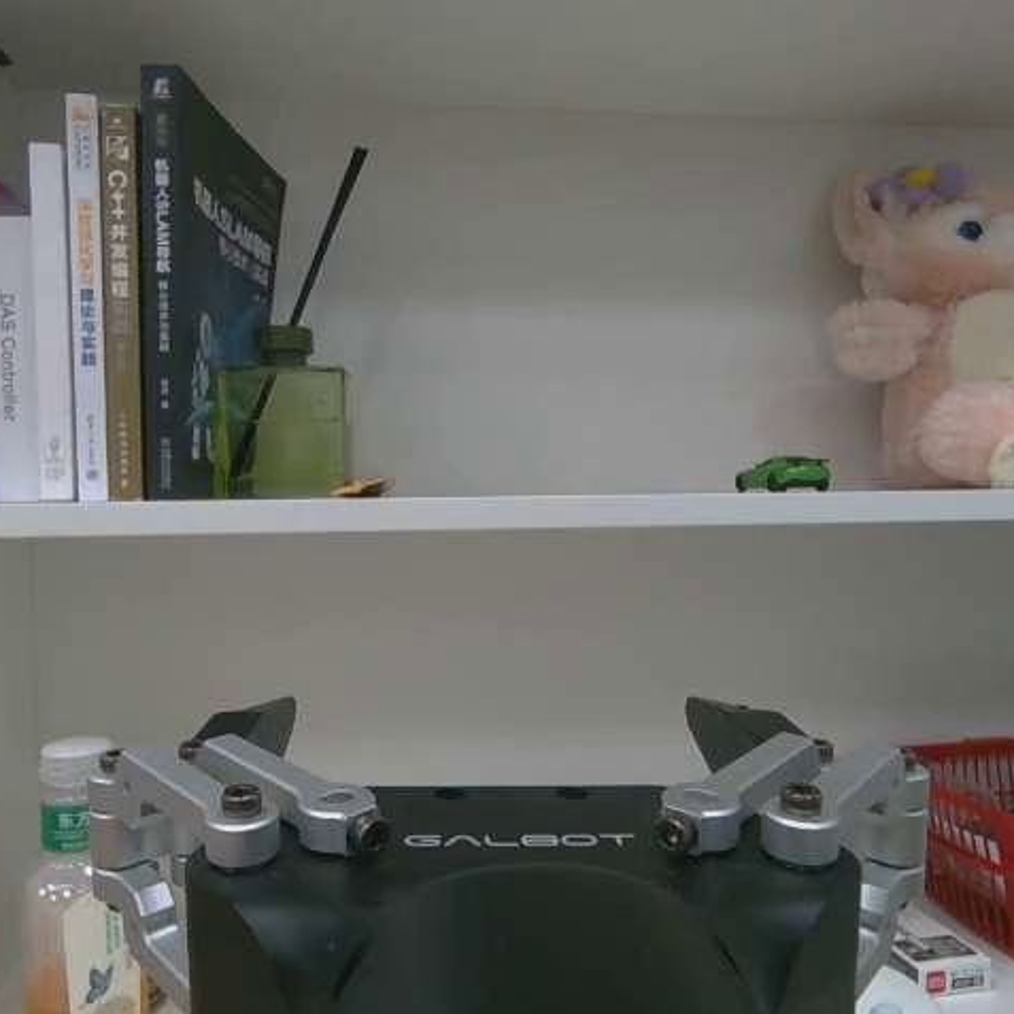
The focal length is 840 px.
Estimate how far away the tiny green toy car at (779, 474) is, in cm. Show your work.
Real span: about 6.5 cm
Edges: (740, 474), (830, 474)
Span in the image = 830 - 740 = 90 px
Depth = focal length * real span / span in the image = 840 * 6.5 / 90 = 60.7 cm
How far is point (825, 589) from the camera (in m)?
0.74
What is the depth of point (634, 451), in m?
0.72
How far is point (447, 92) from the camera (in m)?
0.67
